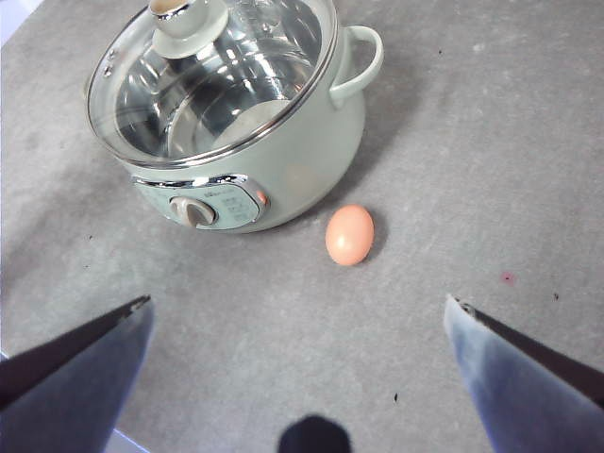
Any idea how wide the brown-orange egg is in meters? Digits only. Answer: 0.042
